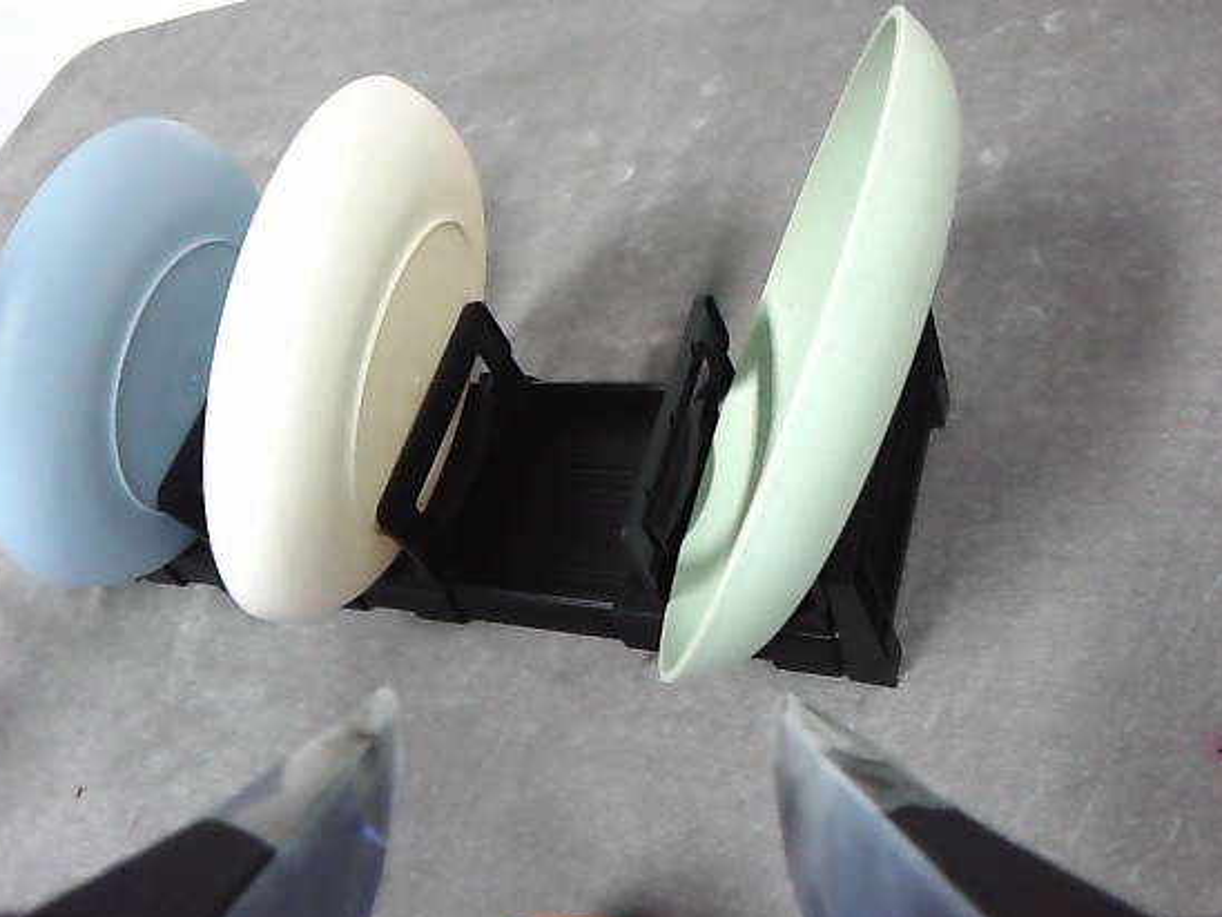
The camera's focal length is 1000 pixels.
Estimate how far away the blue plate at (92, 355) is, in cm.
39.5
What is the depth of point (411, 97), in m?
0.331
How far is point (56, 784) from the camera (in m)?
0.466
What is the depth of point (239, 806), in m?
0.097
